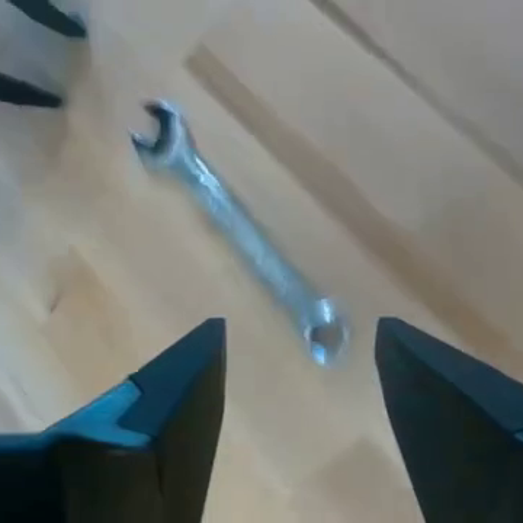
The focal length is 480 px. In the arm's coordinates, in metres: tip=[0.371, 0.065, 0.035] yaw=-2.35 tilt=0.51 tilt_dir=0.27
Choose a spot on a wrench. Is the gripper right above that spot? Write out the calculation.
Wrench: at (169, 154)
Going straight down, the gripper lands at: (375, 300)
Gap right in the picture ≈ -0.077 m
Gap up in the picture ≈ 0.048 m
Picture right, in the arm's axes = (cos(yaw), sin(yaw)) = (cos(-2.35), sin(-2.35)) = (-0.703, -0.711)
Picture up, in the arm's axes = (-sin(yaw), cos(yaw)) = (0.711, -0.703)
Move = gap right * picture right + gap up * picture up = -0.077 * (-0.703, -0.711) + 0.048 * (0.711, -0.703) = (0.088, 0.021) m
Target = tip + move = (0.371, 0.065) + (0.088, 0.021) = (0.459, 0.086) m
Distance to move = sqrt(0.088^2 + 0.021^2) = 0.090 m
Lined up (within 0.02 m)? 0.090 >= 0.02, so no
